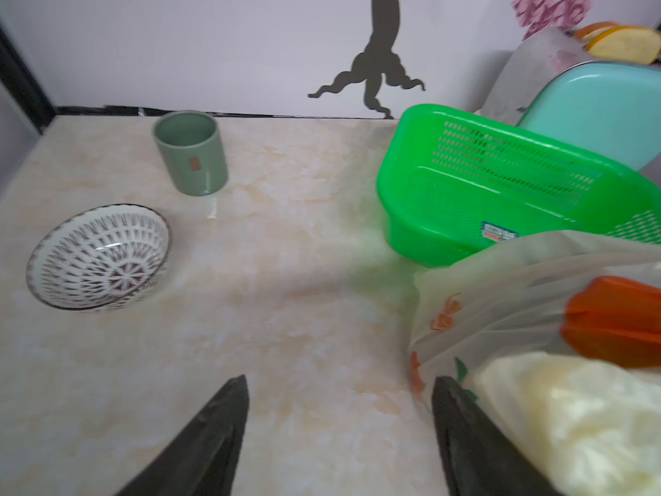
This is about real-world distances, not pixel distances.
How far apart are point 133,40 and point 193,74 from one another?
0.290 feet

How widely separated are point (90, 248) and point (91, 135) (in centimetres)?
24.8

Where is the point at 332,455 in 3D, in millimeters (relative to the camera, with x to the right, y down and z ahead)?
(3, 171, 251)

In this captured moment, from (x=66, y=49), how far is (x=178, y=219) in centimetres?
33.0

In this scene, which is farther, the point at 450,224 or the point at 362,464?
the point at 450,224

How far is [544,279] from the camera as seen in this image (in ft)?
0.497

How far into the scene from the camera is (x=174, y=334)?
292mm

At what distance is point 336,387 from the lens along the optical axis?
0.282 meters

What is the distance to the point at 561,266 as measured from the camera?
148mm

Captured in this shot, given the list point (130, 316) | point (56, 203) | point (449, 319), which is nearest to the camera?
point (449, 319)

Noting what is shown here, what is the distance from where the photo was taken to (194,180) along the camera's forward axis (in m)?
0.374

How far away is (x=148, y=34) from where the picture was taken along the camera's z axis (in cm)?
43.2

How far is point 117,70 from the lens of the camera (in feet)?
1.510

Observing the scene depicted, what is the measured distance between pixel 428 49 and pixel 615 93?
308 millimetres

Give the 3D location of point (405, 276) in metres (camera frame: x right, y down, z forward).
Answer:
(0.100, 0.035, 0.363)

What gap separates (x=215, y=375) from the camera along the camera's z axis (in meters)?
0.275

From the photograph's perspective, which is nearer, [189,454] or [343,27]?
[189,454]

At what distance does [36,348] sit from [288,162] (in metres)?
0.360

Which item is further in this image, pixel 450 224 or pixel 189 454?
pixel 450 224

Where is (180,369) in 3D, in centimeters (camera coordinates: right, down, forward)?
(-14.4, 10.9, 27.5)

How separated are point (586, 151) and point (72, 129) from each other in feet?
2.605

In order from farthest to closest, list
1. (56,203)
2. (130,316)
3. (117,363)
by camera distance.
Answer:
(56,203) → (130,316) → (117,363)

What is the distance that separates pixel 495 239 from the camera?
1.352ft
